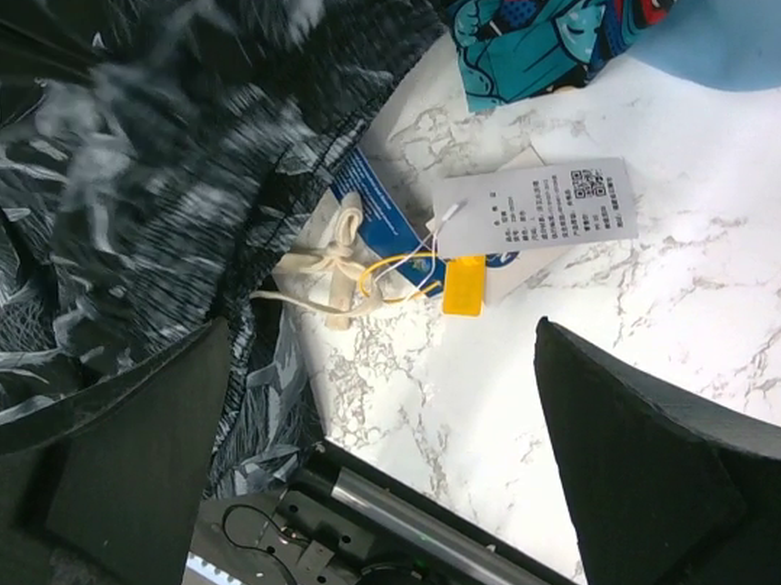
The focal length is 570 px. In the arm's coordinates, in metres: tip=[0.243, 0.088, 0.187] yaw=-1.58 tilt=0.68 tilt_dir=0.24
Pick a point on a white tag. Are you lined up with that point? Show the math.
White tag: at (573, 201)
Going straight down, the gripper lands at: (441, 236)
Offset right in the picture ≈ 0.067 m
Offset up in the picture ≈ 0.018 m
Picture right, in the arm's axes = (cos(yaw), sin(yaw)) = (cos(-1.58), sin(-1.58)) = (-0.009, -1.000)
Picture up, in the arm's axes = (-sin(yaw), cos(yaw)) = (1.000, -0.009)
Move = offset right × picture right + offset up × picture up = 0.067 × (-0.009, -1.000) + 0.018 × (1.000, -0.009) = (0.017, -0.067) m
Goal = tip + move = (0.243, 0.088) + (0.017, -0.067) = (0.260, 0.021) m
Distance to move = √(0.017² + (-0.067)²) = 0.069 m
Lined up (within 0.02 m)? 0.069 ≥ 0.02, so no
